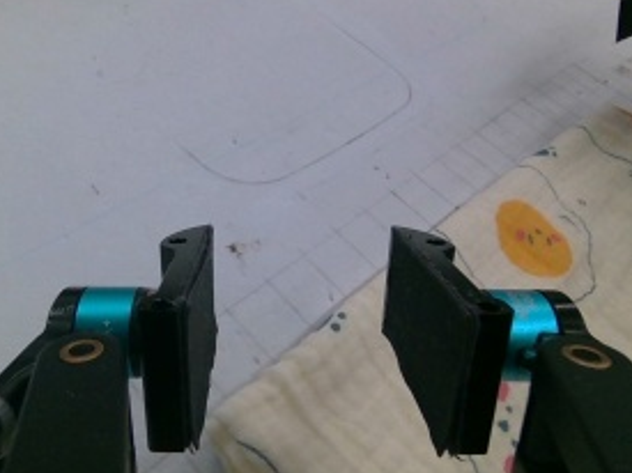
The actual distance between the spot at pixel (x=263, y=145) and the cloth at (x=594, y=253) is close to 15 cm.
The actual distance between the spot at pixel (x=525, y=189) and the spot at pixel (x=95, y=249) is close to 18 cm.
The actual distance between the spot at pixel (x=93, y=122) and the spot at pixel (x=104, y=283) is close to 8 cm.
